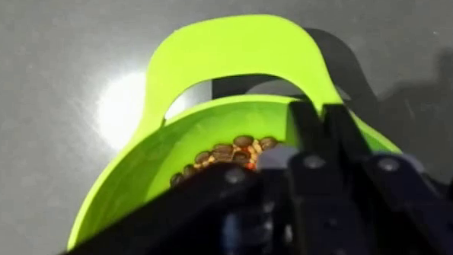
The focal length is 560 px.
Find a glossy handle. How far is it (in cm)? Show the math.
Location: (242, 44)
Edge pixels: (145, 85), (321, 56)
Apparent span = sqrt((321 - 145)**2 + (85 - 56)**2) = 178 px
Real span ~ 8.4 cm
Distance = focal length * real span / apparent span = 560 * 8.4 / 178 = 26.4 cm
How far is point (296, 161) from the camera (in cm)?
12.9
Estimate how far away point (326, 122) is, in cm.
15.6
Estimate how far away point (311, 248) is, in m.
0.091
